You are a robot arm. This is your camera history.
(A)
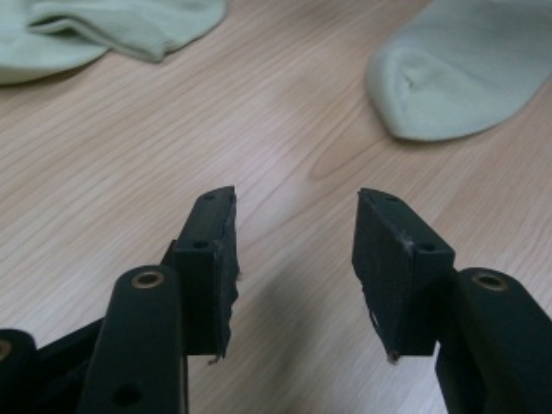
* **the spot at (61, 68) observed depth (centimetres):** 16.6
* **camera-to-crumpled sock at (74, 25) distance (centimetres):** 17.5
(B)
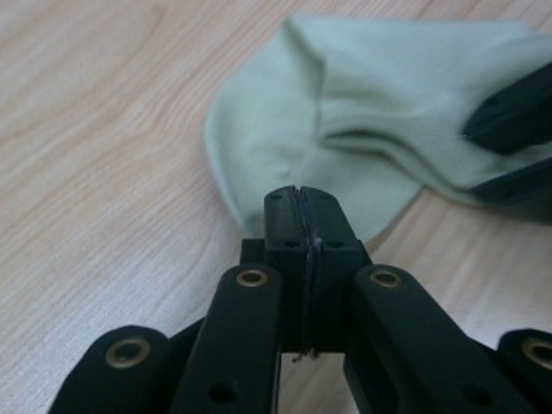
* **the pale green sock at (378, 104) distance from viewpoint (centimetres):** 11.8
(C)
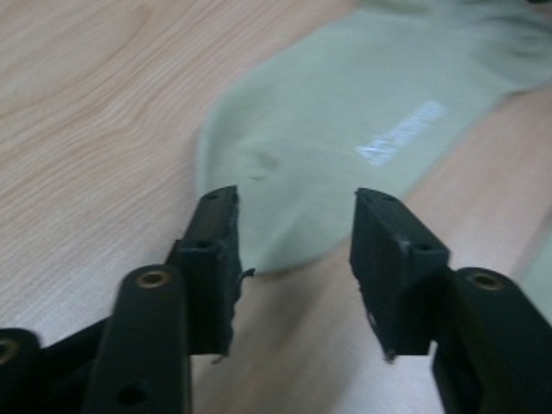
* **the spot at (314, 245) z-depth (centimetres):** 13.5
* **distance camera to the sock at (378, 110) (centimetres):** 15.8
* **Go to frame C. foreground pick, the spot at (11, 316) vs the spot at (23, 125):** spot at (11, 316)
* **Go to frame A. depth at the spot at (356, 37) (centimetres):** 20.8
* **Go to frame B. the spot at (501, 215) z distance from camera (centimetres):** 12.1
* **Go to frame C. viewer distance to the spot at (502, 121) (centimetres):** 16.1
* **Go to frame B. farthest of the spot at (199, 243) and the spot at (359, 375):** spot at (199, 243)
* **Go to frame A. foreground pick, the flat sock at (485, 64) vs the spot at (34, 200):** spot at (34, 200)
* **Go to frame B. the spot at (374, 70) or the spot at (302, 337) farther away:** spot at (374, 70)
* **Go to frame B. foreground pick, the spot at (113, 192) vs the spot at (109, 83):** spot at (113, 192)
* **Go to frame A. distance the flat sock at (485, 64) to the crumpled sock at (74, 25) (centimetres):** 21.0
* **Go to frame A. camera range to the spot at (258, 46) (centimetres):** 19.7
